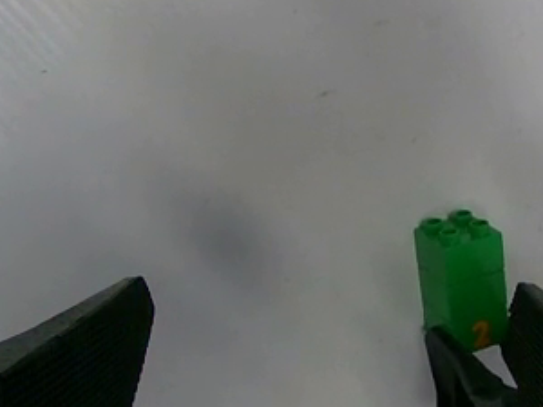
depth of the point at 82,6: Measured from the camera, the point at 82,6 is 0.277m away.
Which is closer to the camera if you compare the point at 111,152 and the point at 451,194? Weighing the point at 111,152 against the point at 451,194 for camera distance, the nearer is the point at 111,152.
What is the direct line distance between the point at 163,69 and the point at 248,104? The direct distance between the point at 163,69 and the point at 248,104 works out to 0.037m.
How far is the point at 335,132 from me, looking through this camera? The point at 335,132 sits 0.317m from the camera.
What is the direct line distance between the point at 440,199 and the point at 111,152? The estimated distance from the point at 111,152 to the point at 440,199 is 0.154m.
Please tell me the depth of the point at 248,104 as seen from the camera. The camera's distance to the point at 248,104 comes out to 0.303m.
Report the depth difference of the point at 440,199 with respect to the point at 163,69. Depth-wise, the point at 440,199 exceeds the point at 163,69 by 0.049m.
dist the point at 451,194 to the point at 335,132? A straight line from the point at 451,194 to the point at 335,132 would be 0.069m long.
